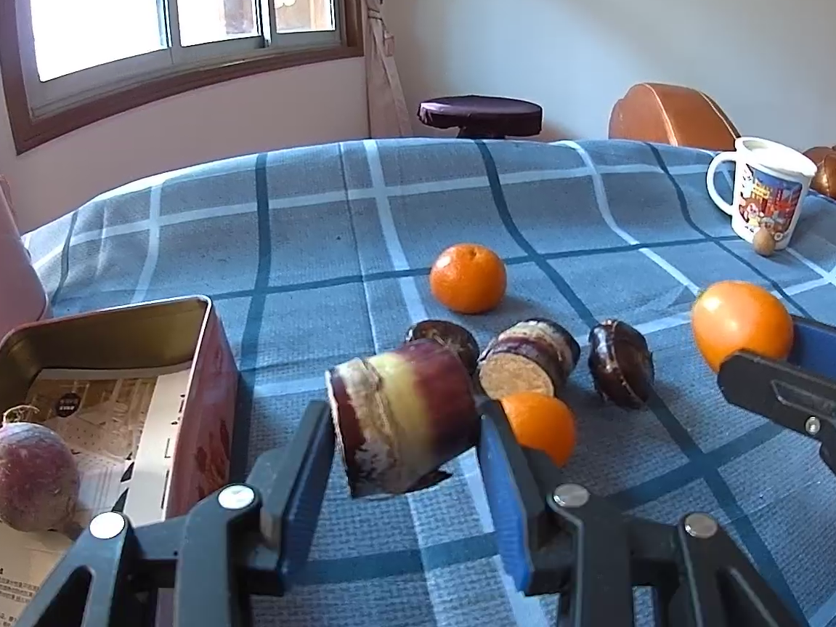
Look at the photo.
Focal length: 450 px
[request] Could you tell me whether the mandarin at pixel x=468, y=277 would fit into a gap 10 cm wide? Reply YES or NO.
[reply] YES
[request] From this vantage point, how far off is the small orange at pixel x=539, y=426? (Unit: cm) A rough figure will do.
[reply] Estimated at 16 cm.
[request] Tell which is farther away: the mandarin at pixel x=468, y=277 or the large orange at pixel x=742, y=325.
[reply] The mandarin is farther.
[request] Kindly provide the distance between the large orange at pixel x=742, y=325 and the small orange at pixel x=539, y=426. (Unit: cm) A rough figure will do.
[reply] roughly 9 cm
